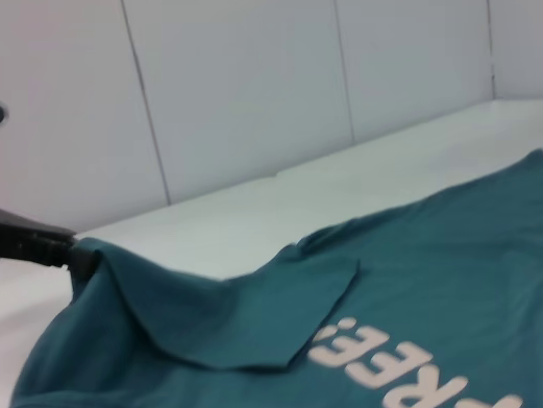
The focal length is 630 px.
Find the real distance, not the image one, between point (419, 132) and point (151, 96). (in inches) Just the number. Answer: 20.2
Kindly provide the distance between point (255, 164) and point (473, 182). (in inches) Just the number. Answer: 16.1
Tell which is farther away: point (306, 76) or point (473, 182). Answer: point (306, 76)
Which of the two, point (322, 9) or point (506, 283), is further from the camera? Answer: point (322, 9)
